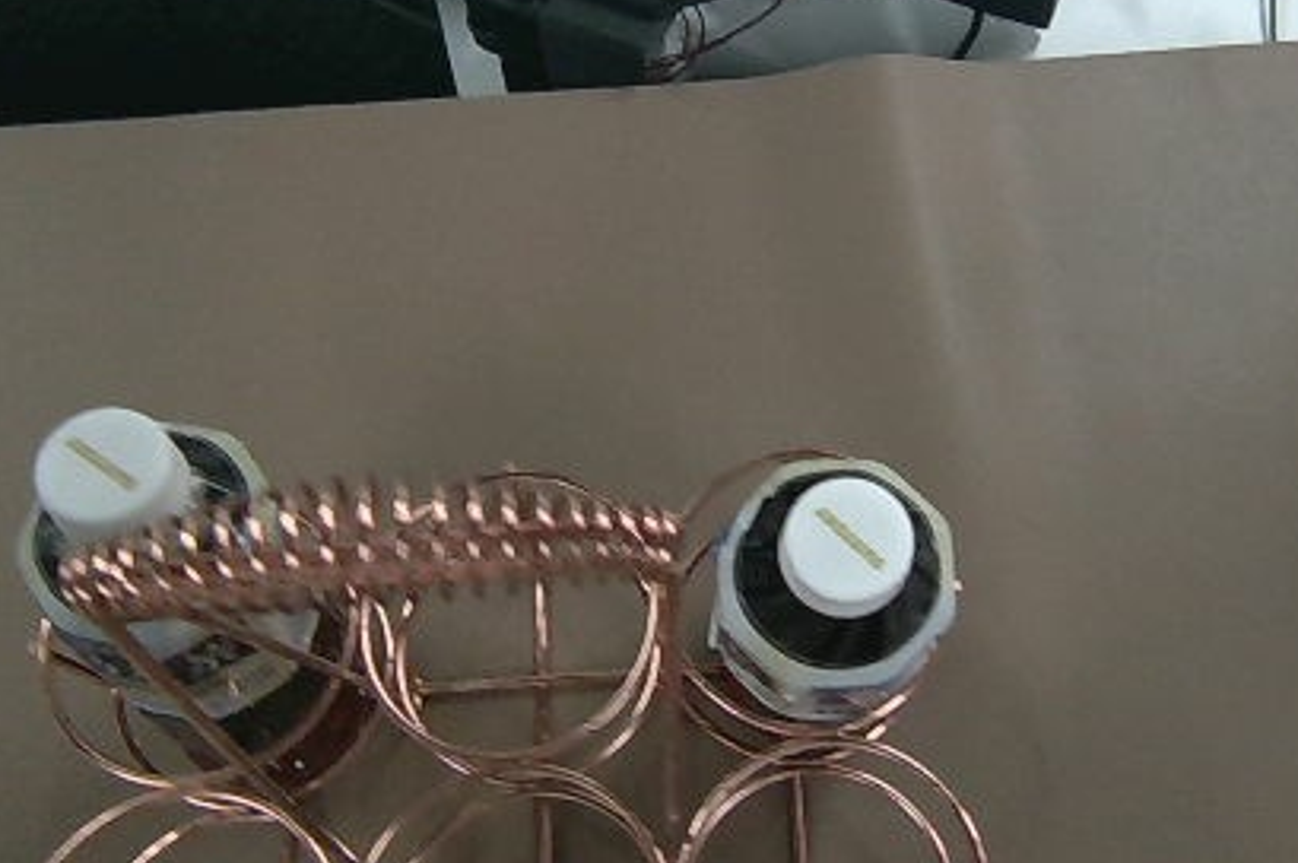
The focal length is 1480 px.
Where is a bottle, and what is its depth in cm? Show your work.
Location: (833, 610)
Edges: (718, 591), (953, 591)
Size in the image = 953 − 718 = 235 px
Actual size ≈ 5.9 cm
Depth = focal length × actual size ÷ size in the image = 1480 × 5.9 ÷ 235 = 37.2 cm
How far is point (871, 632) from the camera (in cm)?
35.9
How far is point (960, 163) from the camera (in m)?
0.637
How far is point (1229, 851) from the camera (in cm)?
52.9
